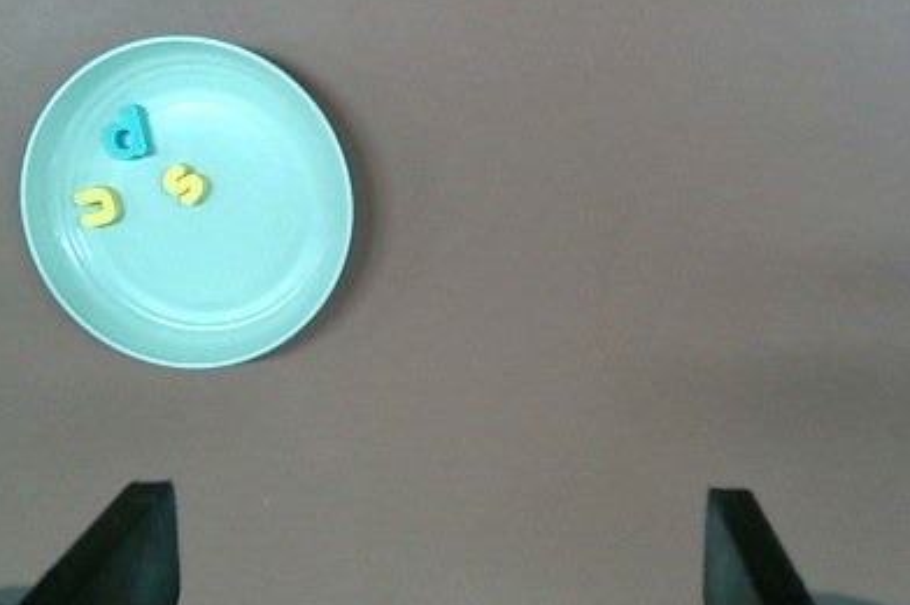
Could you tell me the width of the blue plate, in millimetres?
roughly 198 millimetres

What's the depth to the blue plate, in millimetres?
roughly 554 millimetres

